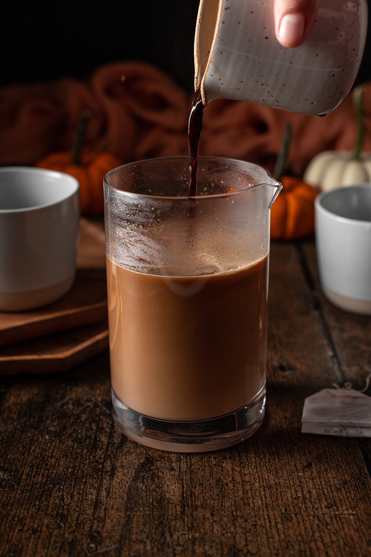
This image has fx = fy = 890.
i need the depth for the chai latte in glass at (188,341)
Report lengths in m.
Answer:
0.472
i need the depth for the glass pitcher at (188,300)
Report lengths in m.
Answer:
0.465
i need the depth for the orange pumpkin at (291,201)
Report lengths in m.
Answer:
0.816
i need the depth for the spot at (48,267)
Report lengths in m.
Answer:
0.578
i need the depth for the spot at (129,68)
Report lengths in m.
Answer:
0.943
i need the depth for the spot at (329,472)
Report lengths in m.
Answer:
0.481
